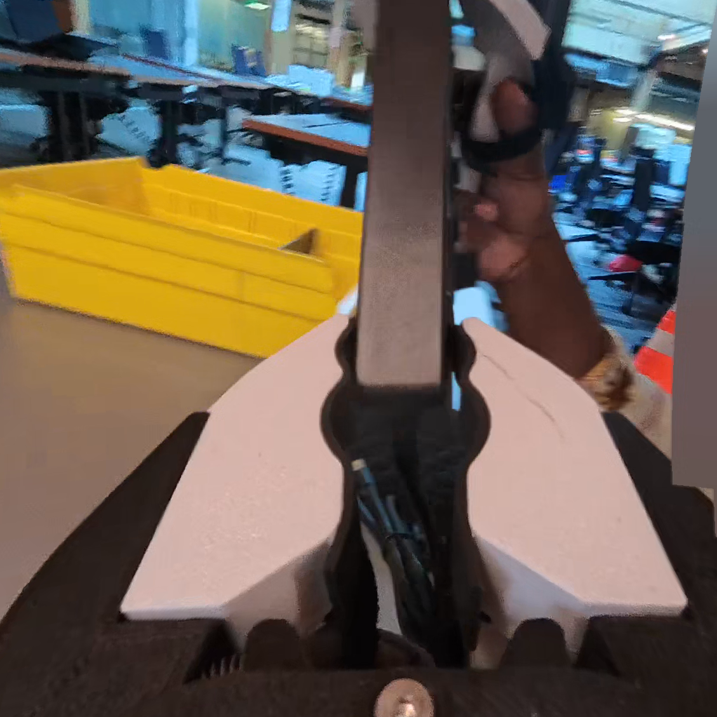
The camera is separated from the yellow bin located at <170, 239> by 410 mm.
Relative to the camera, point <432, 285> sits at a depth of 118 mm.
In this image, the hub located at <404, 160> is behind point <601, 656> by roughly 72 mm.
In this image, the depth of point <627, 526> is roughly 68 mm.
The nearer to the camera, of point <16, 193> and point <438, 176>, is point <438, 176>.
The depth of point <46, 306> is 470 mm.
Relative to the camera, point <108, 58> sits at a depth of 3279 mm.
